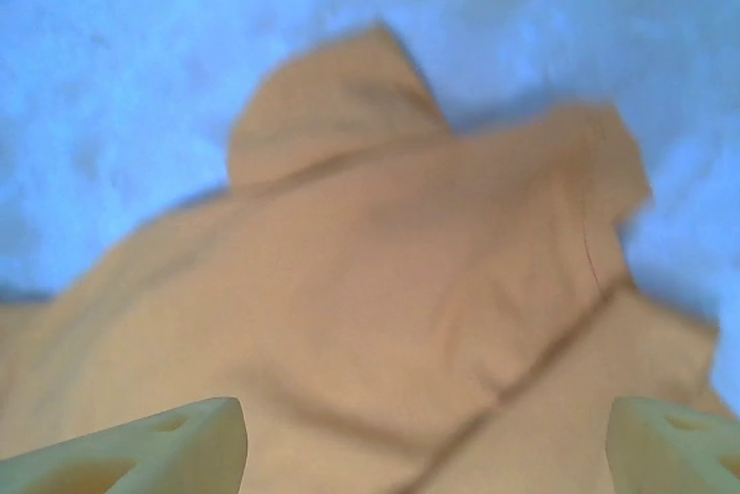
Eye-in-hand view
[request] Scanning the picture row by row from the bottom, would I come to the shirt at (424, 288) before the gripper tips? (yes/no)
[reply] No.
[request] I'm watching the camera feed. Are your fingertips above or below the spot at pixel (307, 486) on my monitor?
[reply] Above.
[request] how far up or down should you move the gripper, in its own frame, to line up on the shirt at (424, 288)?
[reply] 7.1 cm down.
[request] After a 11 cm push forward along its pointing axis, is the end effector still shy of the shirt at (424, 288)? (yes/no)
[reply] Yes.
